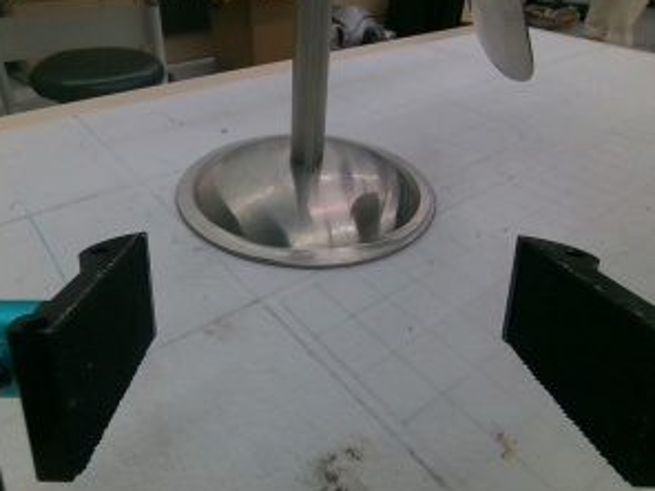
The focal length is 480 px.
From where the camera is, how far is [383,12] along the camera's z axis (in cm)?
247.6

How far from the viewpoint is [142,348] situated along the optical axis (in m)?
0.10

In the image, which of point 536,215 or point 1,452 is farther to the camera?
point 536,215

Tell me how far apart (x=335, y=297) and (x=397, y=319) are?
28 millimetres

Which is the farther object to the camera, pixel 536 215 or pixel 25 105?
pixel 25 105

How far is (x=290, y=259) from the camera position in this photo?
0.23 m

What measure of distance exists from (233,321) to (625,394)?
0.15m

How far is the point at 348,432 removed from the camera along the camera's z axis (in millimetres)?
161

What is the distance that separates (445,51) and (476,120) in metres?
0.20

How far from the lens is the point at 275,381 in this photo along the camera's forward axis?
17.5 cm

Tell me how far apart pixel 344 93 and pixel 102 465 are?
358 millimetres

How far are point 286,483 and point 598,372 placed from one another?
10.1cm

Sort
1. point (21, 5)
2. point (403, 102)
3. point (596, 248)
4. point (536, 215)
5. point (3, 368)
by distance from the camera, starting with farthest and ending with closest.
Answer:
point (21, 5)
point (403, 102)
point (536, 215)
point (596, 248)
point (3, 368)

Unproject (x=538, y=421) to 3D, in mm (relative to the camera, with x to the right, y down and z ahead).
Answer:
(72, 60, 171)

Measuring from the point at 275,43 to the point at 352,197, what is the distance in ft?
6.60

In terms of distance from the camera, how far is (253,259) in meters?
0.23

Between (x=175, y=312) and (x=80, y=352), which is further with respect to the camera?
(x=175, y=312)

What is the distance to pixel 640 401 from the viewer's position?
0.07m

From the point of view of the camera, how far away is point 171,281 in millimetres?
214

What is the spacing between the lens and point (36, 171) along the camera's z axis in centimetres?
28.8

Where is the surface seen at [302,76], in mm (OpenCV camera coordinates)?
(-13, -87, 246)

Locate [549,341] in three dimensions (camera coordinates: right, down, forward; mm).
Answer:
(41, 18, 93)

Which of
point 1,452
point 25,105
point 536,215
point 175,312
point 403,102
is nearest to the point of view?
point 1,452
